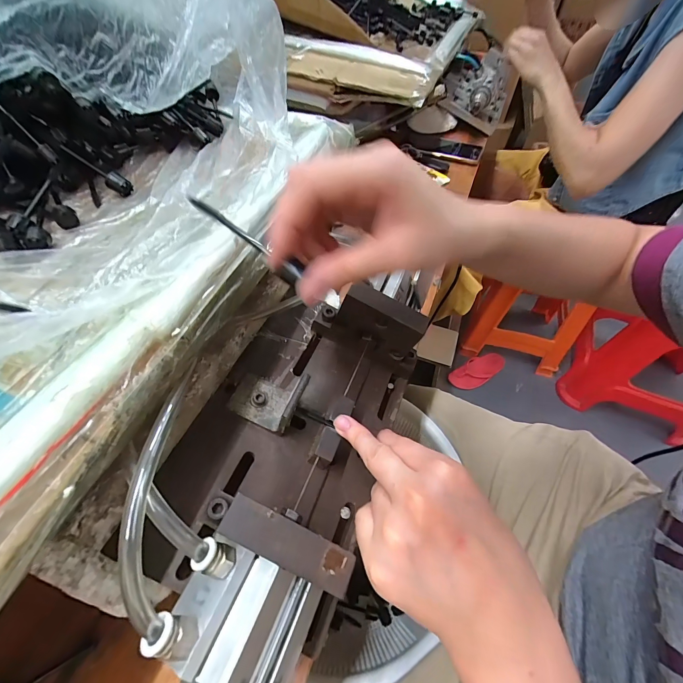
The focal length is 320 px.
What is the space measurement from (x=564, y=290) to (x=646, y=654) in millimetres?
265

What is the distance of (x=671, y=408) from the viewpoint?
0.928 metres

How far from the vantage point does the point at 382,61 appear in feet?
1.853

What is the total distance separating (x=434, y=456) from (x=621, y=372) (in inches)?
43.80

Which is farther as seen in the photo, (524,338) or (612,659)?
(524,338)

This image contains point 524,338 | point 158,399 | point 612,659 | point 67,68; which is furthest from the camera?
point 524,338

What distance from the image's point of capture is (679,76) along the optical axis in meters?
0.482

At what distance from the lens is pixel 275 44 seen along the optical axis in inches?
11.06

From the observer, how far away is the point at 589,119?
61.7 cm

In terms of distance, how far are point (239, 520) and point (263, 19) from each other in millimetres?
368

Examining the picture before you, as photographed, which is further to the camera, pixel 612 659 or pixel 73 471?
pixel 612 659

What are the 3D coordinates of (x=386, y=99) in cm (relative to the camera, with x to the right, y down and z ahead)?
(7.6, -40.5, 53.4)

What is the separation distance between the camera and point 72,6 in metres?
0.237

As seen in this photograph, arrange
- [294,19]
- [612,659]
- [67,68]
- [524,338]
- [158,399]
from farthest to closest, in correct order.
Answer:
[524,338]
[294,19]
[67,68]
[612,659]
[158,399]

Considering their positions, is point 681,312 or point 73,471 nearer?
point 73,471

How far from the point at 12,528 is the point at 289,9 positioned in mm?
887

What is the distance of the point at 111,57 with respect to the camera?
0.261 meters

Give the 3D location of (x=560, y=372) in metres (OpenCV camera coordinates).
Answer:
(0.768, 0.112, 1.115)

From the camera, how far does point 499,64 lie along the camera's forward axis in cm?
76.4

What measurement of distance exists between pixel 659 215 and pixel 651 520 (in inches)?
27.84

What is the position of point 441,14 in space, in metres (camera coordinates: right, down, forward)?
(0.240, -0.786, 0.767)

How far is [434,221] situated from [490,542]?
16.1 cm

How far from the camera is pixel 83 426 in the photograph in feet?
0.480
